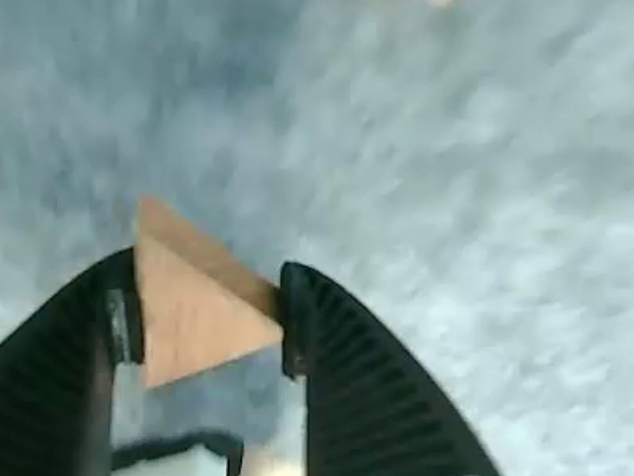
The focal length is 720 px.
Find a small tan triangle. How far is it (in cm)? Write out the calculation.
Position in the image: (207, 306)
Opposite edges: (140, 292), (270, 284)
Size in the image = √((270 − 140)² + (292 − 284)²) = 130 px
Actual size ≈ 2.2 cm
Distance from the camera = focal length × actual size / size in the image = 720 × 2.2 / 130 = 12.2 cm
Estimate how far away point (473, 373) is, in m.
0.174
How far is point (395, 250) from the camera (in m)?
0.159
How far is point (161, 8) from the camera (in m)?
0.134
